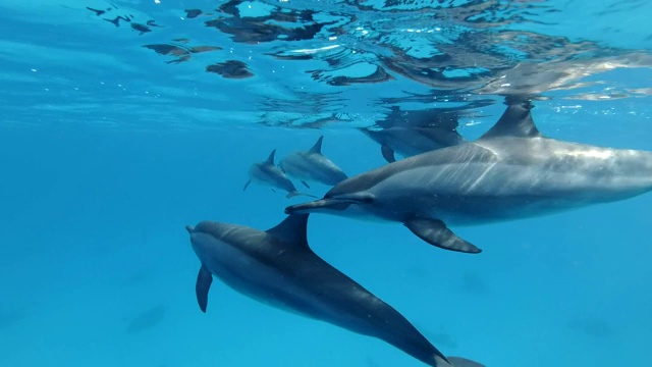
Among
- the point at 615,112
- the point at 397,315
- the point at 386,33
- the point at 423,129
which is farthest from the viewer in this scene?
the point at 615,112

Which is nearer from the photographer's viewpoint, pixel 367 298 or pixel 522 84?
pixel 367 298

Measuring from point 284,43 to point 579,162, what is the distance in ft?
24.8

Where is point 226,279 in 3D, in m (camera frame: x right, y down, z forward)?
(-1.41, 1.36, 6.38)

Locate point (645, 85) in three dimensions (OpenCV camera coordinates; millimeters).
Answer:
(11228, -3456, 15828)

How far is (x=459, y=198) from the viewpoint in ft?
18.2

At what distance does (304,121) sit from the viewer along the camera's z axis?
23.9 metres

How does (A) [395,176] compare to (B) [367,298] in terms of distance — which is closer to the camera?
(B) [367,298]

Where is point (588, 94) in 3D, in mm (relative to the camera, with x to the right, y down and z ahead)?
(9969, -3387, 17109)

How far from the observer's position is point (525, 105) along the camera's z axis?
22.5 ft

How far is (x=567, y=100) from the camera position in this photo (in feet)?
60.0

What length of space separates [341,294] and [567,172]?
3.22m

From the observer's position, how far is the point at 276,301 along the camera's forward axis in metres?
5.50

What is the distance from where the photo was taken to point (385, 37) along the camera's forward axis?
1023 centimetres

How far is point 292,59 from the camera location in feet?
40.8

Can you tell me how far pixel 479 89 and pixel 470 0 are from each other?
6885 mm

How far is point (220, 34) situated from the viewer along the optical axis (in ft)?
35.4

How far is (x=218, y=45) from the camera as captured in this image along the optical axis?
1173cm

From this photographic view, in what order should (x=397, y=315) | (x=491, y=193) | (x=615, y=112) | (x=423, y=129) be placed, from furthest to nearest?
(x=615, y=112) → (x=423, y=129) → (x=491, y=193) → (x=397, y=315)

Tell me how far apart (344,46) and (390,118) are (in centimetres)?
932

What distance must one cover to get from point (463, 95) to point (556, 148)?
981 cm

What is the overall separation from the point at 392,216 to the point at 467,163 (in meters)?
1.18
